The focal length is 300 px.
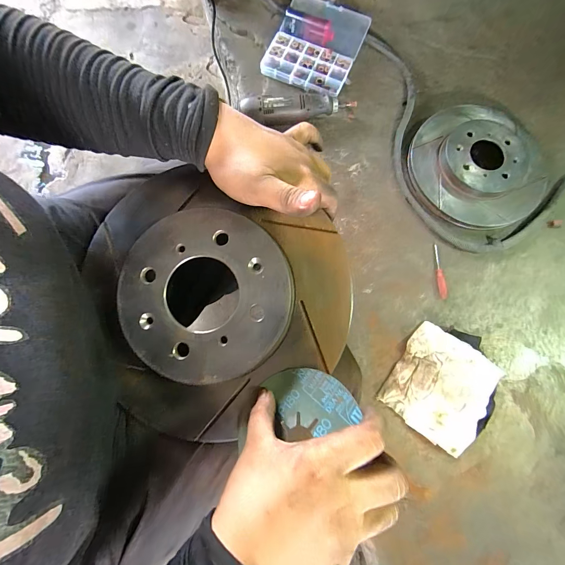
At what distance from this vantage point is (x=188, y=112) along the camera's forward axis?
0.22m

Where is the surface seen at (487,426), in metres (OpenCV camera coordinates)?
(0.331, 0.232, 0.488)

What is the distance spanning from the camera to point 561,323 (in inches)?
20.61

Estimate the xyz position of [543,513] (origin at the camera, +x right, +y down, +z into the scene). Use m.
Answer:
(0.396, 0.350, 0.458)

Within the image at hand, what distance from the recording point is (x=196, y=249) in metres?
0.26

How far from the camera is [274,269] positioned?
253 millimetres

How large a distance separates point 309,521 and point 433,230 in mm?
522

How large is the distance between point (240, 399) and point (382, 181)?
1.625 feet

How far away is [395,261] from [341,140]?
269 millimetres

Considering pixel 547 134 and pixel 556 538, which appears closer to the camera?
pixel 556 538

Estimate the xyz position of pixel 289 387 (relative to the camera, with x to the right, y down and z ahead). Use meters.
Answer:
(0.006, 0.090, 0.260)

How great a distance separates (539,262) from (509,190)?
14.1 centimetres

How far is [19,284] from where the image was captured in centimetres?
16.4

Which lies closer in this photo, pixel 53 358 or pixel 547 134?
pixel 53 358

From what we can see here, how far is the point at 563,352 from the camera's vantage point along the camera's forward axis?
1.696 feet

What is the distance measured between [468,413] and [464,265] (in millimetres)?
251

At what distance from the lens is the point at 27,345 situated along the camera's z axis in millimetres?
162

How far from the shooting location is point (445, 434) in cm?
47.7

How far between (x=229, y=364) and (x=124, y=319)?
9.9cm

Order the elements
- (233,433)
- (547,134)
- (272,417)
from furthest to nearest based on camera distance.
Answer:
(547,134), (233,433), (272,417)

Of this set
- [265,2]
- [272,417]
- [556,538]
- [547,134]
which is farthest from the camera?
[265,2]

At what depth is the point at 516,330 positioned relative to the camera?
52.3 cm
